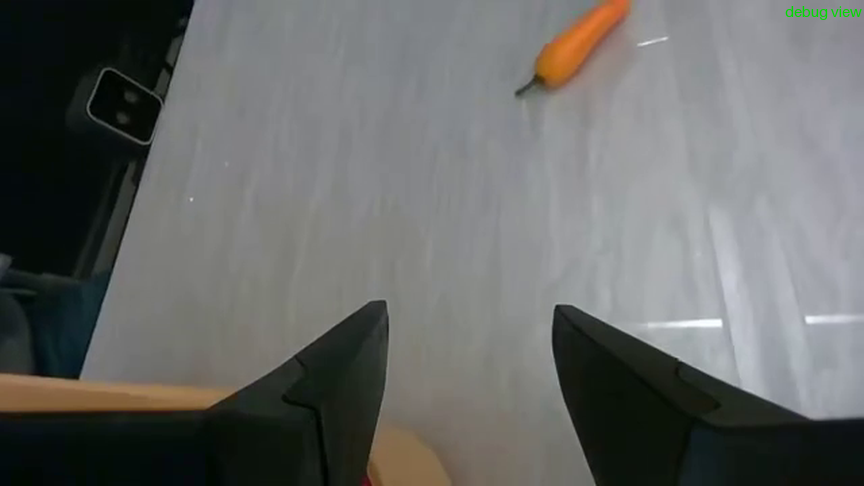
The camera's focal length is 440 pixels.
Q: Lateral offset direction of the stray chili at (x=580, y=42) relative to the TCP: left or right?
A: right
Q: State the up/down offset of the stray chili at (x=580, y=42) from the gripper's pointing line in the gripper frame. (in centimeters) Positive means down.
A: -7.2
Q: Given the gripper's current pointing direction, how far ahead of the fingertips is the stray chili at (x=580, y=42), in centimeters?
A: 11.8
